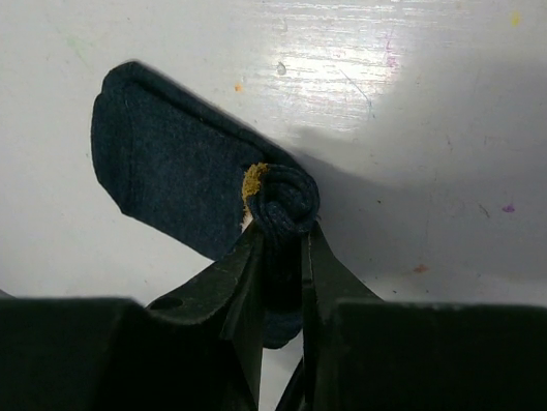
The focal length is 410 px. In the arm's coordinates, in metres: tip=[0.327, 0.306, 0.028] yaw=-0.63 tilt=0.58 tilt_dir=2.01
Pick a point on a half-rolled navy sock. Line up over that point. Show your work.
Half-rolled navy sock: at (172, 158)
Going straight down, the gripper lands at: (306, 206)
Error right in the picture ≈ -0.063 m
Error up in the picture ≈ 0.007 m
Picture right, in the arm's axes = (cos(yaw), sin(yaw)) = (cos(-0.63), sin(-0.63)) = (0.808, -0.589)
Picture up, in the arm's axes = (-sin(yaw), cos(yaw)) = (0.589, 0.808)
Move = error right * picture right + error up * picture up = -0.063 * (0.808, -0.589) + 0.007 * (0.589, 0.808) = (-0.047, 0.043) m
Goal = tip + move = (0.327, 0.306) + (-0.047, 0.043) = (0.280, 0.349) m
Length of the move = sqrt((-0.047)^2 + 0.043^2) = 0.064 m
Lined up before the move (within 0.02 m)? 0.064 >= 0.02, so no
